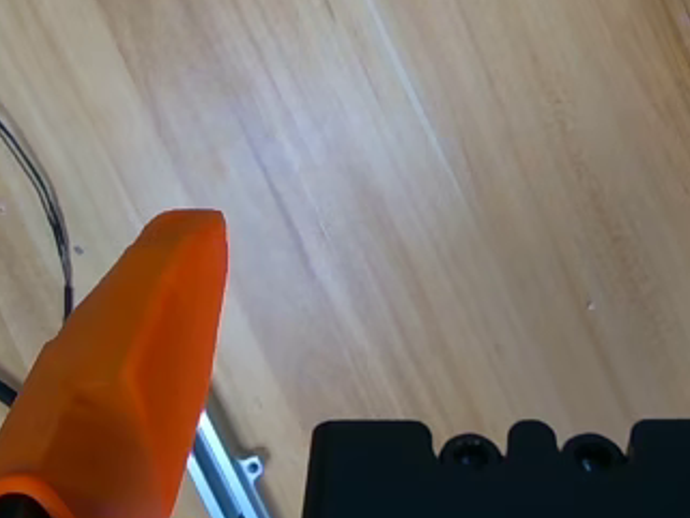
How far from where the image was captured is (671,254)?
29.9cm

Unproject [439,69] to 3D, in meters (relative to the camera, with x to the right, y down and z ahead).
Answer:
(0.034, -0.069, 0.300)

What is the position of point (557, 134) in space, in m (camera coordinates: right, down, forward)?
(0.077, -0.045, 0.298)

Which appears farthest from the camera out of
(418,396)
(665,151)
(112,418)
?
(418,396)

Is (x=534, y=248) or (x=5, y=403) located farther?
(x=5, y=403)

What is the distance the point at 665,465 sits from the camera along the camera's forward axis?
0.077 m

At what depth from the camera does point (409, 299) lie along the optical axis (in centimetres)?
31.2

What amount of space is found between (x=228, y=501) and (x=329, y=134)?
140mm

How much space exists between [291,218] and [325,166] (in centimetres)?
2.3

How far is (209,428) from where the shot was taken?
321 mm

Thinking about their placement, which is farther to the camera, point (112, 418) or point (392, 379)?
point (392, 379)

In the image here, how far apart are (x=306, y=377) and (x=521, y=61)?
140mm

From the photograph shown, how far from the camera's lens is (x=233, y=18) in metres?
0.306

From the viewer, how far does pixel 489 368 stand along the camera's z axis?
1.022 feet

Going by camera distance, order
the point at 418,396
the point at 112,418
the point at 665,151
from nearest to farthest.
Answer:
the point at 112,418 → the point at 665,151 → the point at 418,396

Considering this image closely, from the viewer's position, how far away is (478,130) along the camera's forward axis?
30.1 centimetres

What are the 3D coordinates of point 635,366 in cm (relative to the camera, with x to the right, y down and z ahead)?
(10.7, 4.0, 30.5)

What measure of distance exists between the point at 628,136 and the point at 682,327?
7.3 cm

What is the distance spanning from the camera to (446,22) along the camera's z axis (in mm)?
298

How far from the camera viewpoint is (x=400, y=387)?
31.6 centimetres

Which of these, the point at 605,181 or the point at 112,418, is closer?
the point at 112,418

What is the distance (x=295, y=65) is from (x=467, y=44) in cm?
6.3

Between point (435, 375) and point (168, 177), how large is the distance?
122mm
